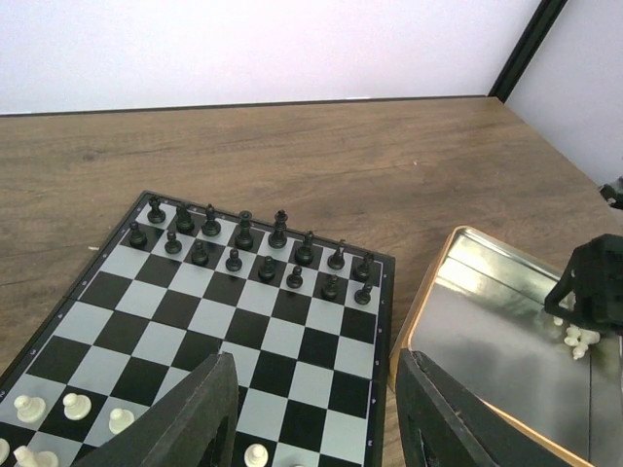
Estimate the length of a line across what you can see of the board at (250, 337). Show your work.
Actual size ≈ 28.6 cm
Endpoints: (42, 324), (388, 347)
Apparent size = sqrt((388 - 42)^2 + (347 - 324)^2) = 347 px
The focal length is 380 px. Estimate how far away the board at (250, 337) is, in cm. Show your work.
Depth = focal length * actual size / apparent size = 380 * 28.6 / 347 = 31.3 cm
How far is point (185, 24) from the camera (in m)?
0.497
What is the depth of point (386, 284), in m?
0.388
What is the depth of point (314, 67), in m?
0.617
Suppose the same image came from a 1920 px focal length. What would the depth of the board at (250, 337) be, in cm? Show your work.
Depth = focal length * actual size / apparent size = 1920 * 28.6 / 347 = 158.2 cm
